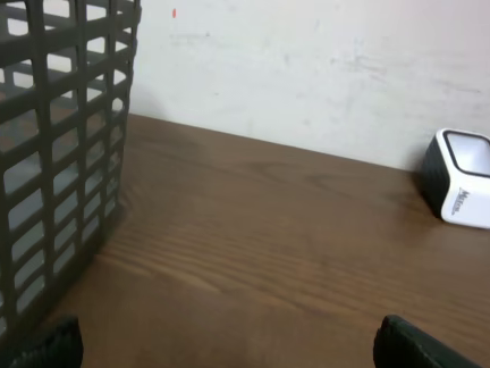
Q: You're looking through the wrist camera. How would you move to aim straight at the grey basket at (10, 58) in centimetres?
A: Go 8.6 centimetres to the left and 6.0 centimetres up.
Q: How much reach is still needed along the approach axis to get level with the grey basket at (10, 58) in centimetres?
A: Roughly 8.7 centimetres.
